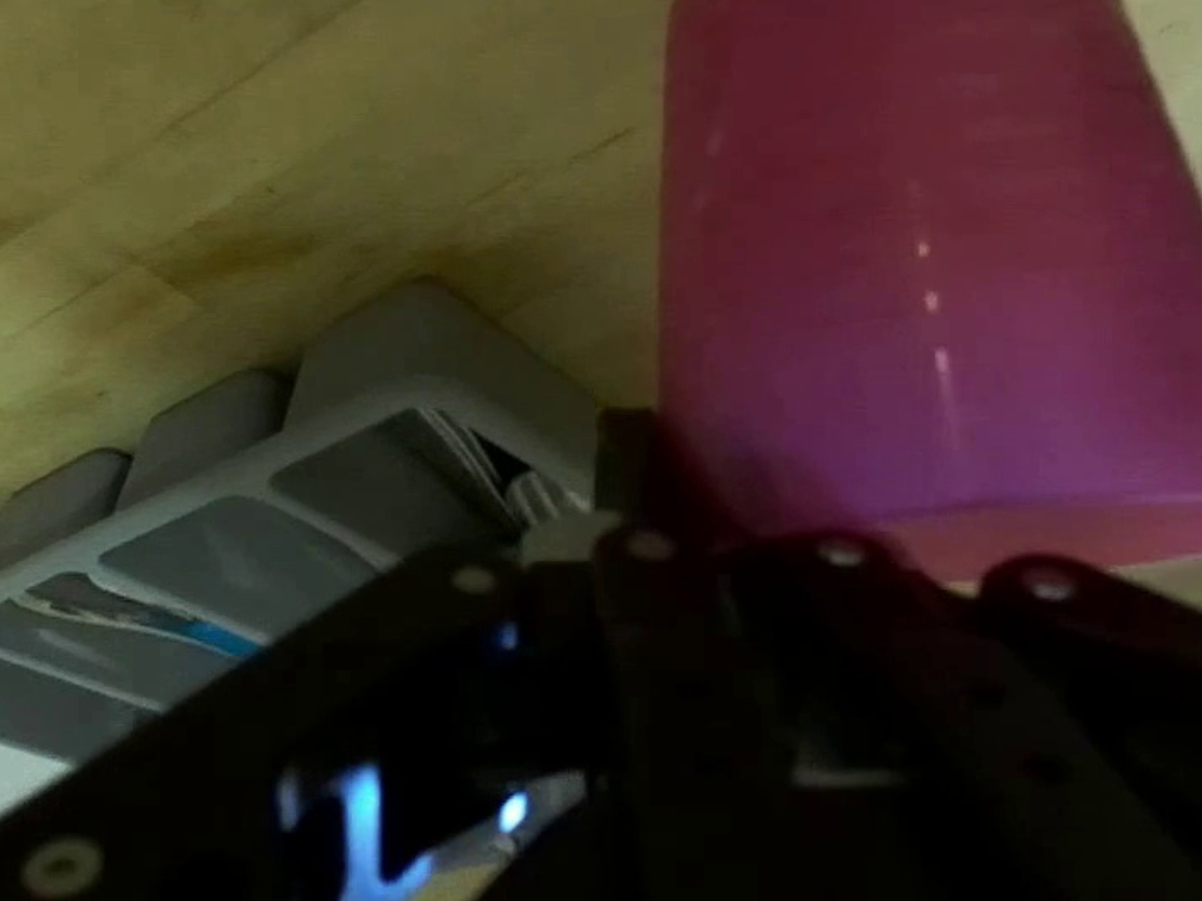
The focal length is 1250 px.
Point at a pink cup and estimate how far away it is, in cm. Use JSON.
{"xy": [951, 215], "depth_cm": 14.1}
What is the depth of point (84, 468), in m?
0.351
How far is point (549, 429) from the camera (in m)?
0.292
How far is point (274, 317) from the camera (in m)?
0.307
